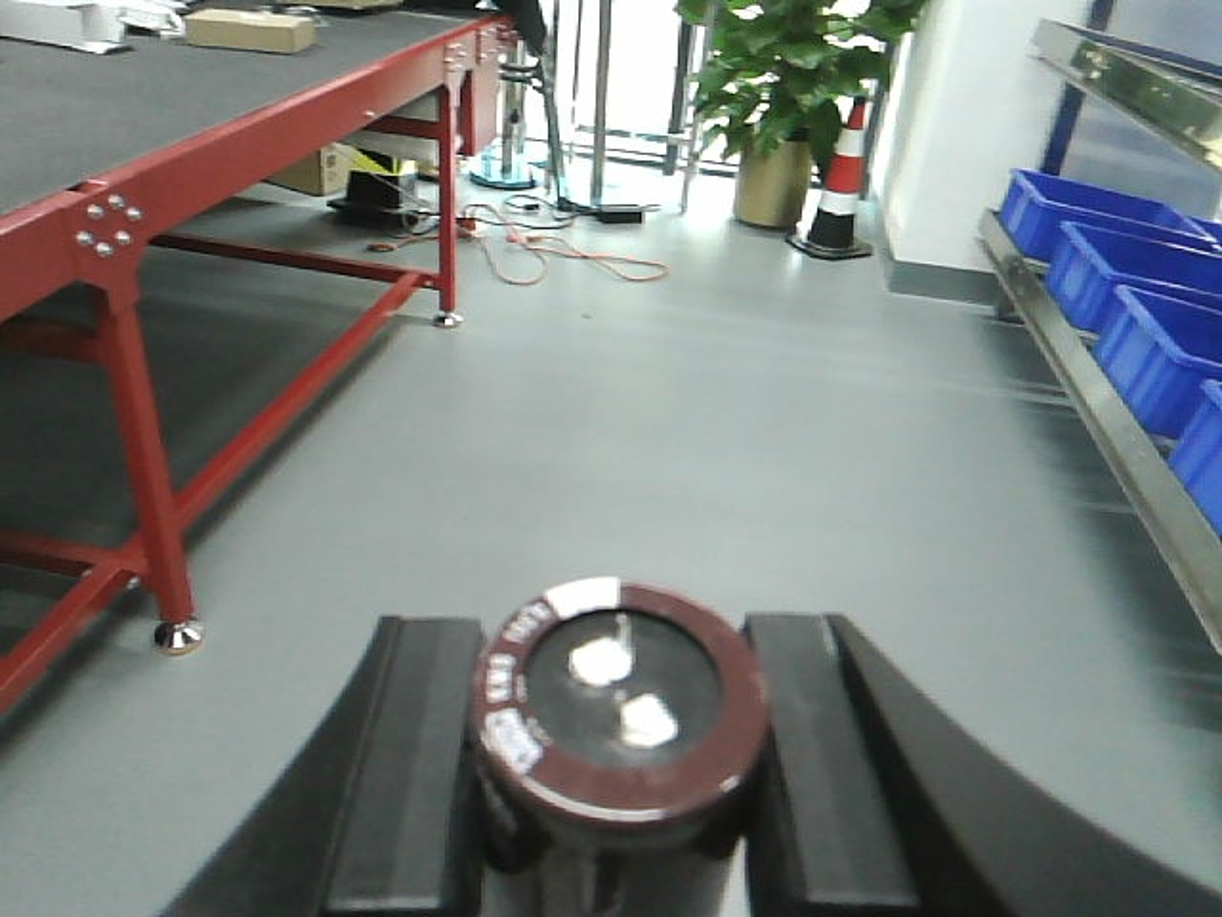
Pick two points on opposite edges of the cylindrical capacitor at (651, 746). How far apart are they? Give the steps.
Actual size ≈ 2.8 cm
Edge pixels: (478, 746), (762, 746)
Apparent size = 762 − 478 = 284 px
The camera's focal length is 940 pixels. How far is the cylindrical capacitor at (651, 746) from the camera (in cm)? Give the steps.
Depth = focal length × actual size ÷ apparent size = 940 × 2.8 ÷ 284 = 9.3 cm
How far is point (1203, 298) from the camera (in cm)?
196.3
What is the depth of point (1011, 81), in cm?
272.4
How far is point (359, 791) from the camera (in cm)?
8.8
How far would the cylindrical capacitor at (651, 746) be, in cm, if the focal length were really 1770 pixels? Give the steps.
Depth = focal length × actual size ÷ apparent size = 1770 × 2.8 ÷ 284 = 17.5 cm
